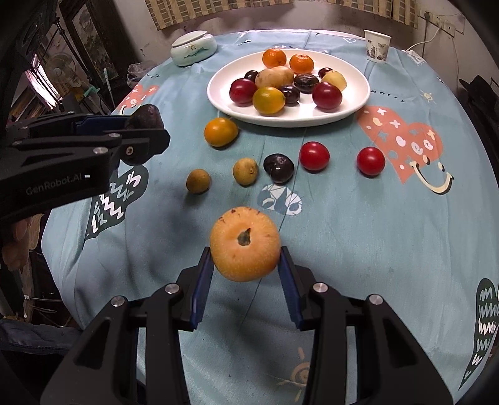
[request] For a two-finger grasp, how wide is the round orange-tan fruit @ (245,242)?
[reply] 4.1 cm
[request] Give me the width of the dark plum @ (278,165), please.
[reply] 2.7 cm
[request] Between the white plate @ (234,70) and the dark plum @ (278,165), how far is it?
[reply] 24.6 cm
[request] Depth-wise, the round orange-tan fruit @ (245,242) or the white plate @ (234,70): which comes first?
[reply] the round orange-tan fruit
